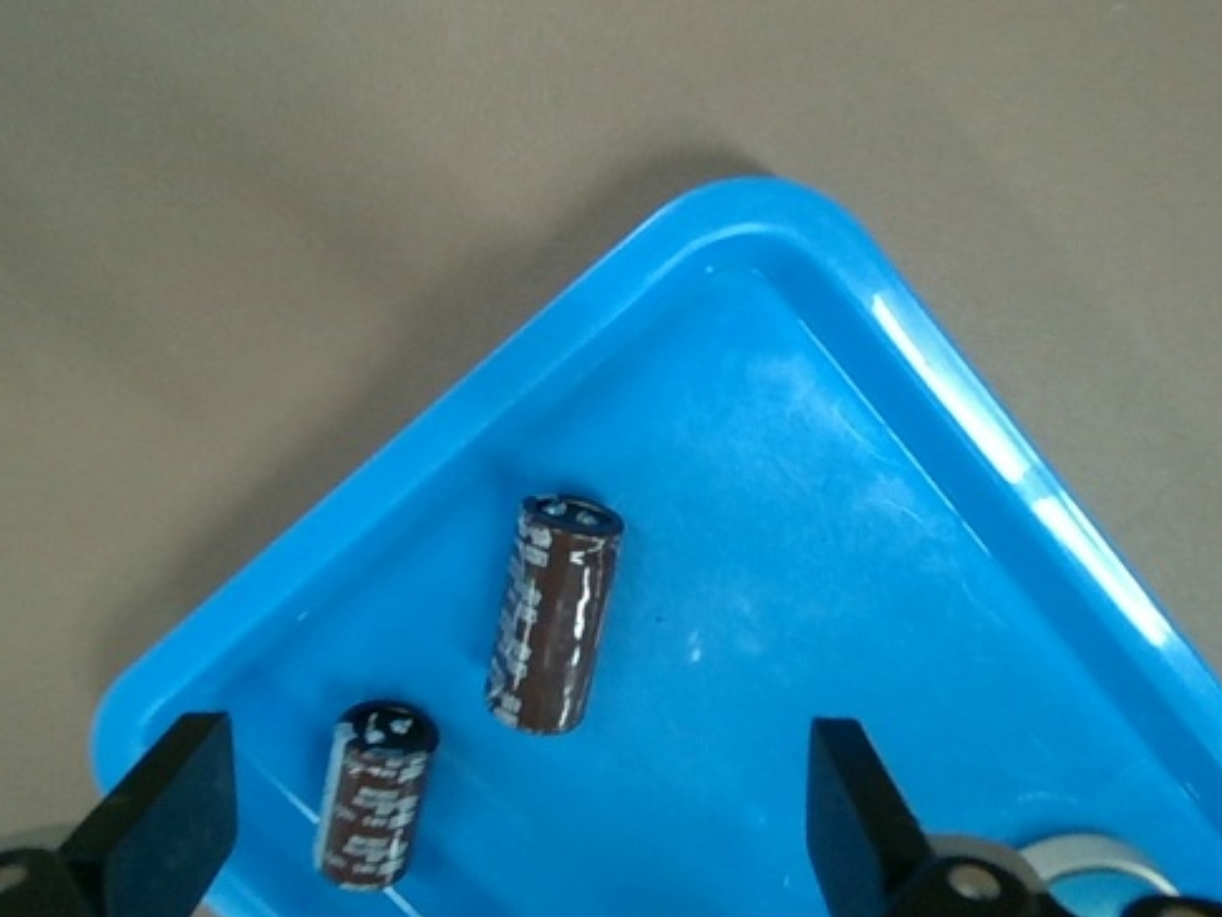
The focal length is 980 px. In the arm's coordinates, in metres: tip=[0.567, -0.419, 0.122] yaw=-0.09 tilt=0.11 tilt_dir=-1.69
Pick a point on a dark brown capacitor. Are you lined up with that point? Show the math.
Dark brown capacitor: pixel (565, 547)
Where the gripper would land: (544, 565)
Offset right in the image ~ 0.006 m
Offset up in the image ~ 0.005 m
Image right, in the arm's axes = (cos(yaw), sin(yaw)) = (cos(-0.09), sin(-0.09)) = (0.996, -0.090)
Image up, in the arm's axes = (-sin(yaw), cos(yaw)) = (0.090, 0.996)
Move = offset right * image right + offset up * image up = 0.006 * (0.996, -0.090) + 0.005 * (0.090, 0.996) = (0.006, 0.004) m
Goal = tip + move = (0.567, -0.419) + (0.006, 0.004) = (0.573, -0.415) m
Distance to move = sqrt(0.006**2 + 0.004**2) = 0.007 m
Lined up (within 0.02 m)? 0.007 < 0.02, so yes
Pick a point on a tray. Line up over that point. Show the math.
Tray: pixel (857, 547)
Where the gripper would land: (544, 565)
Offset right in the image ~ 0.090 m
Offset up in the image ~ -0.007 m
Image right, in the arm's axes = (cos(yaw), sin(yaw)) = (cos(-0.09), sin(-0.09)) = (0.996, -0.090)
Image up, in the arm's axes = (-sin(yaw), cos(yaw)) = (0.090, 0.996)
Move = offset right * image right + offset up * image up = 0.090 * (0.996, -0.090) + (-0.007) * (0.090, 0.996) = (0.089, -0.015) m
Goal = tip + move = (0.567, -0.419) + (0.089, -0.015) = (0.656, -0.434) m
Distance to move = sqrt(0.089**2 + (-0.015)**2) = 0.090 m
Lined up before the move (within 0.02 m)? 0.090 >= 0.02, so no
